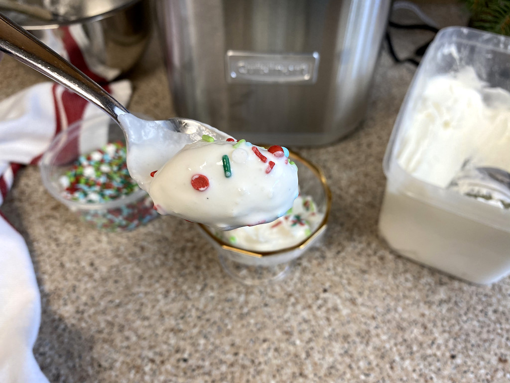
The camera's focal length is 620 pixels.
- Tell me how far into the scene the spot at pixel (70, 177) sits, measured from the camera. Answer in a sentence.
- The spot at pixel (70, 177) is at a depth of 46.0 centimeters.
- Identify whichever of the plastic container of sprinkles near (96, 176) and the gold rim on glass bowl near (301, 243) lies farther from the camera. Answer in a sentence.
- When the plastic container of sprinkles near (96, 176) and the gold rim on glass bowl near (301, 243) are compared by camera distance, the farther is the plastic container of sprinkles.
- Give the depth of the glass dessert bowl near (278, 234) relative to the camera. Answer in a sentence.
- Measured from the camera, the glass dessert bowl near (278, 234) is 40.0 centimeters away.
